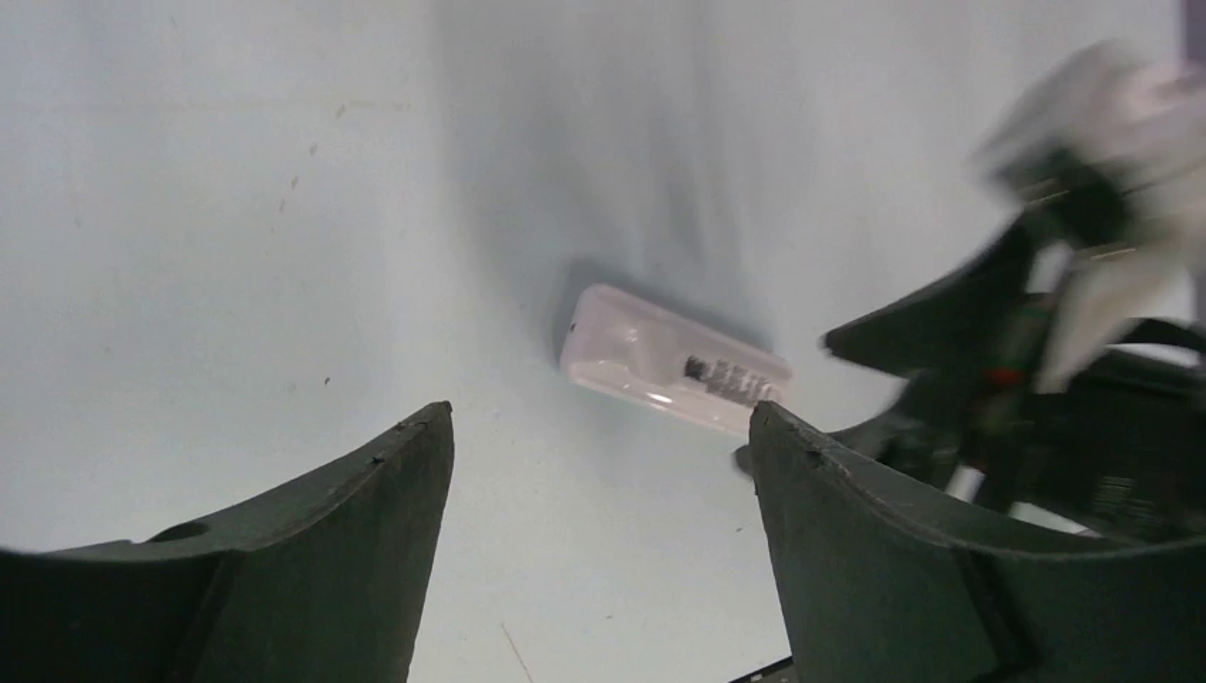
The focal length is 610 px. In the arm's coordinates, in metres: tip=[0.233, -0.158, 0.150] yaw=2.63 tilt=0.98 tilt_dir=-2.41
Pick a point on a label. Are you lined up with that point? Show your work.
Label: pixel (730, 383)
Where the gripper would land if lowered straight down: (468, 395)
Gap right in the picture ≈ 0.127 m
Gap up in the picture ≈ 0.003 m
Picture right, in the arm's axes = (cos(yaw), sin(yaw)) = (cos(2.63), sin(2.63)) = (-0.872, 0.490)
Picture up, in the arm's axes = (-sin(yaw), cos(yaw)) = (-0.490, -0.872)
Move = gap right × picture right + gap up × picture up = 0.127 × (-0.872, 0.490) + 0.003 × (-0.490, -0.872) = (-0.112, 0.060) m
New position = tip + move = (0.233, -0.158) + (-0.112, 0.060) = (0.121, -0.098) m
Length of the move = √((-0.112)² + 0.060²) = 0.127 m
Lined up (within 0.02 m)? 0.127 ≥ 0.02, so no
